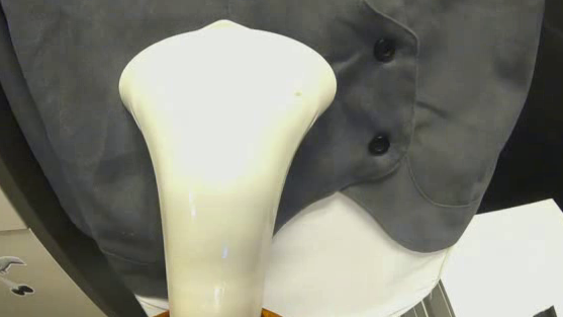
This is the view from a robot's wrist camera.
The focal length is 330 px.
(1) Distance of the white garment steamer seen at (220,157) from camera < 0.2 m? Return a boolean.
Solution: True
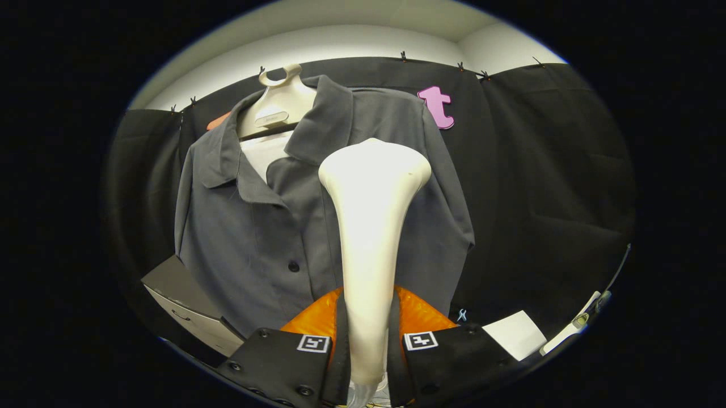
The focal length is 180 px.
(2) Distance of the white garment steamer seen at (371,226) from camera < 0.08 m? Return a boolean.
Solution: False
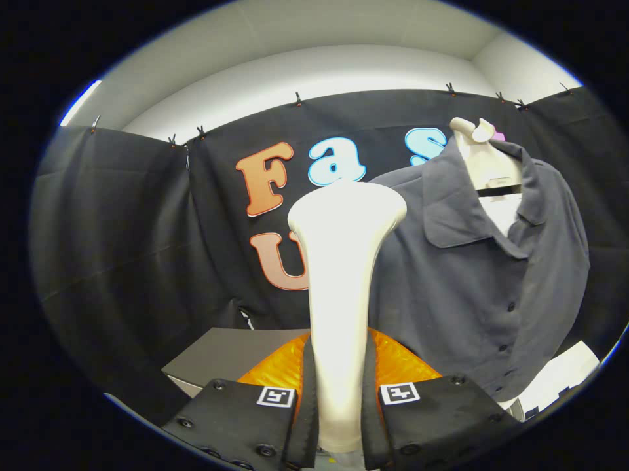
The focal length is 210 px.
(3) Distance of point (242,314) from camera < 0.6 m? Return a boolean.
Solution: False
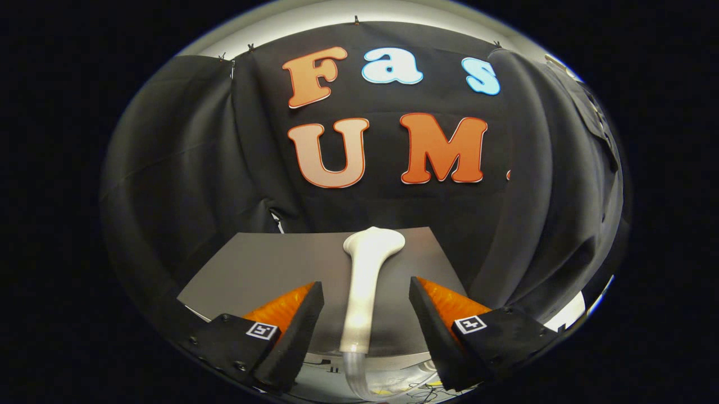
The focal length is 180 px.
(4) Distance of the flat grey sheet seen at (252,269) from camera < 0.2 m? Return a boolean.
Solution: False
